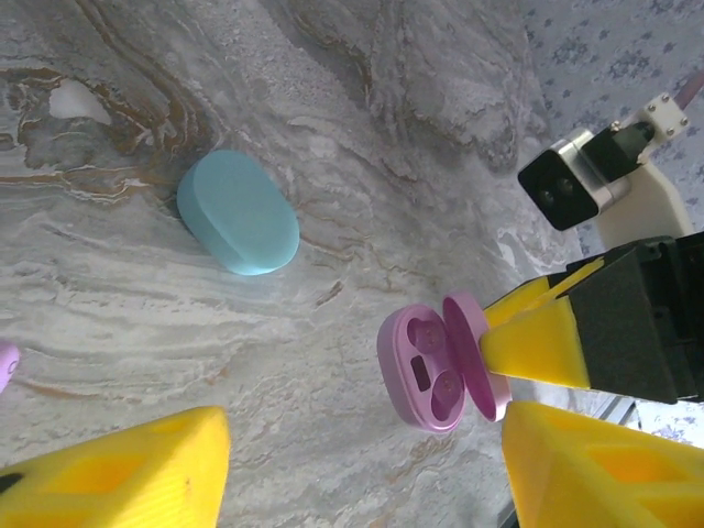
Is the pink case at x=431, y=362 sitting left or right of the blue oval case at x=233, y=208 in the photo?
right

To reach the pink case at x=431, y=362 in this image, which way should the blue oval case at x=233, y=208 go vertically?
down

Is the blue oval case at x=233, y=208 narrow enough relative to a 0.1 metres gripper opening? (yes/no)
yes

